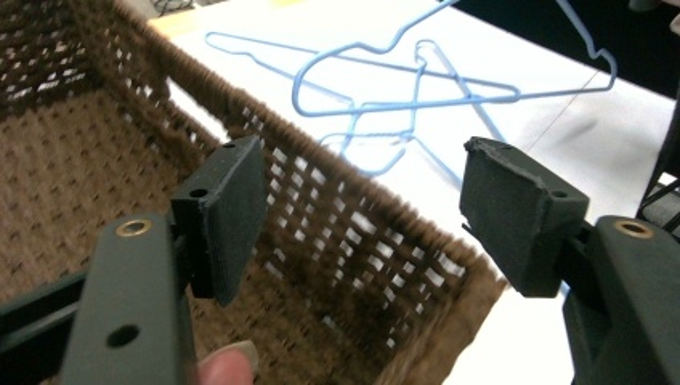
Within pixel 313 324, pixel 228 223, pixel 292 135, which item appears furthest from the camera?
pixel 313 324

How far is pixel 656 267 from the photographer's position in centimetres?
6.0

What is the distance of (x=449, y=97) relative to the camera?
0.41 m

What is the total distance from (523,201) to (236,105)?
14.3 centimetres

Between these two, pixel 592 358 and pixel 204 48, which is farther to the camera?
pixel 204 48

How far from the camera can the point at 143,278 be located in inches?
2.38

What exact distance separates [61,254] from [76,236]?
0.54 inches

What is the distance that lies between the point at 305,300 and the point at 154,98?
0.18m

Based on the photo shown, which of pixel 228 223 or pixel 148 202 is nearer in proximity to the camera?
pixel 228 223

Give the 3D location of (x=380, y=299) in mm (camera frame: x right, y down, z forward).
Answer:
(19, 51, 166)

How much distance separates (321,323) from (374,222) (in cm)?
10.1

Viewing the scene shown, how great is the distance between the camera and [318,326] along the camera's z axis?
0.21 m

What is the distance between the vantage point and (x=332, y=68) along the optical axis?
0.42m

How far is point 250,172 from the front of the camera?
0.334ft

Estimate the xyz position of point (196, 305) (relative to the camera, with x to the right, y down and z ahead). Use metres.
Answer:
(-0.087, 0.068, 0.210)

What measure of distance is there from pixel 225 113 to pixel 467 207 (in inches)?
5.46

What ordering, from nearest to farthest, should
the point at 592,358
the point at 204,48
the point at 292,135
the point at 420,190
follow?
the point at 592,358
the point at 292,135
the point at 420,190
the point at 204,48

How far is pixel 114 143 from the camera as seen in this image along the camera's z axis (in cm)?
28.6

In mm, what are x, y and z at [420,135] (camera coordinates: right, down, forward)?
(82, -58, 355)

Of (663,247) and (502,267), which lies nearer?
(663,247)

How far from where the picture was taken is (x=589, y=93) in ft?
1.50

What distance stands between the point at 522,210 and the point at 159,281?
8.0 cm

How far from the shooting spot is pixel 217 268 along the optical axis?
8.1 cm
